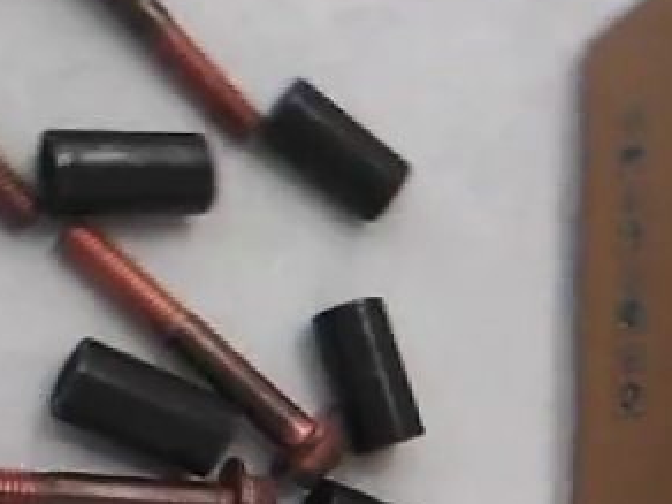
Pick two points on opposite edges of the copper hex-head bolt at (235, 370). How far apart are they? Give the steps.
Actual size ≈ 6.7 cm
Opposite edges: (87, 226), (332, 465)
Size in the image = √((332 - 87)² + (465 - 226)²) = 342 px
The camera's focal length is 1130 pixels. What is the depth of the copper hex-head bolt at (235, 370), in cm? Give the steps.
Distance = focal length · actual size / size in the image = 1130 · 6.7 / 342 = 22.1 cm
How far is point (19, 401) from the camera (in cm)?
21.2
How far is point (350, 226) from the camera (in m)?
0.255
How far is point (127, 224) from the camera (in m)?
0.227
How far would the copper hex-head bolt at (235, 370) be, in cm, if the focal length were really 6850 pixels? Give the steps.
Distance = focal length · actual size / size in the image = 6850 · 6.7 / 342 = 134.2 cm
